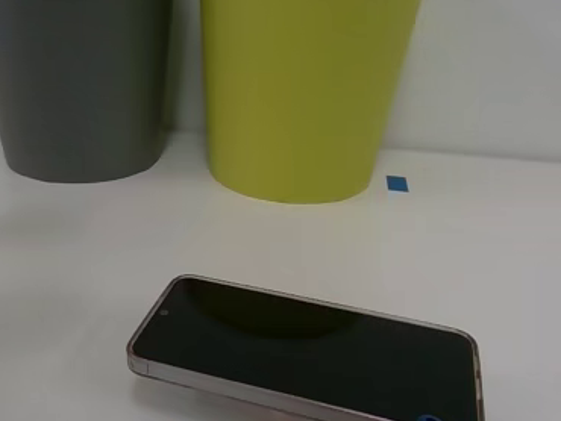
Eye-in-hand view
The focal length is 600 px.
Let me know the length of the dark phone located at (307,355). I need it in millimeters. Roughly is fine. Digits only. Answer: 163
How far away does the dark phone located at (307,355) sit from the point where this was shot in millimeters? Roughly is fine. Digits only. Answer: 285
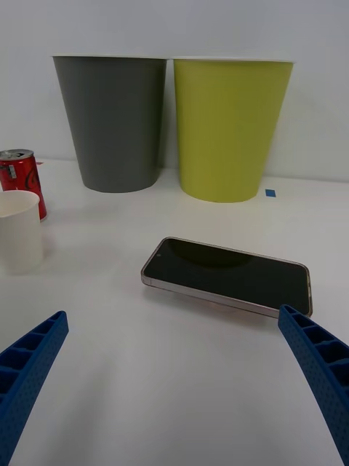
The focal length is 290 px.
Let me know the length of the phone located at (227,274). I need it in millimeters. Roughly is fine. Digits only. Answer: 163
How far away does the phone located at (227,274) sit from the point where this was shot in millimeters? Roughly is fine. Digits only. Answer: 285
